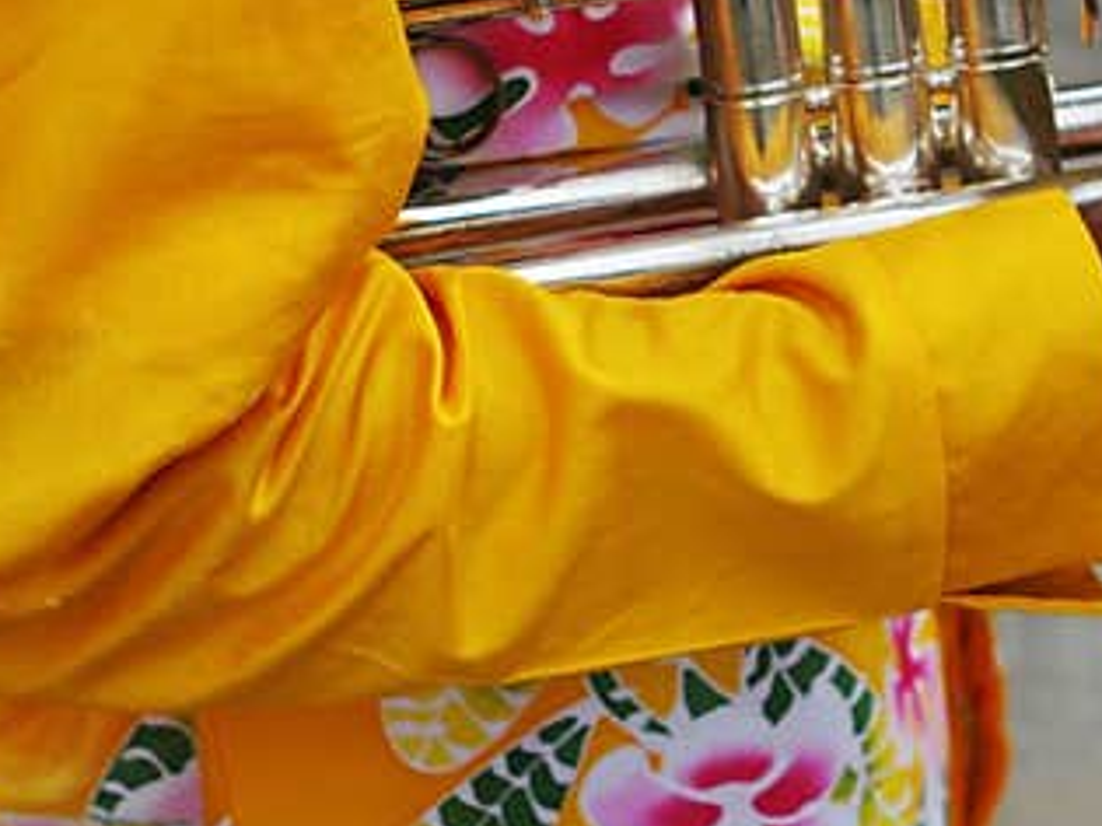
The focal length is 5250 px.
Checking: how far is the sleeve cuff from my camera right now? (in centimetres) No need to be exact. Return JSON.
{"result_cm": 82}
I want to know how far the spot at x=523, y=337 is from the camera. (in centimetres) No need to be exact. Return JSON.
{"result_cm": 80}
In this picture, how far from the camera is the spot at x=516, y=379? (in centimetres) No need to be exact. Return JSON.
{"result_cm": 80}
The spot at x=26, y=796 — depth? (in centimetres) No need to be exact. Return JSON.
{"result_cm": 90}
Find the depth of the spot at x=120, y=71. (in centimetres) No need to be exact. Return JSON.
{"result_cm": 74}
